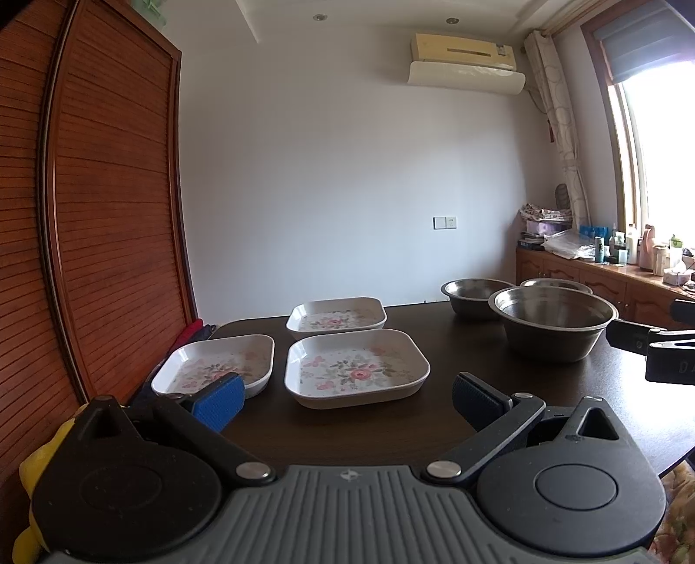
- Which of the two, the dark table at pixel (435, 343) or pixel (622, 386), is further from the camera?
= dark table at pixel (435, 343)
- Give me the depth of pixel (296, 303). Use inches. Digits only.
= 89
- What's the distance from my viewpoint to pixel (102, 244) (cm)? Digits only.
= 72
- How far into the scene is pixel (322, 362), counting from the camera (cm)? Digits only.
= 38
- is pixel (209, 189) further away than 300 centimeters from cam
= no
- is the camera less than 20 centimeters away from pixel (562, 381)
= no
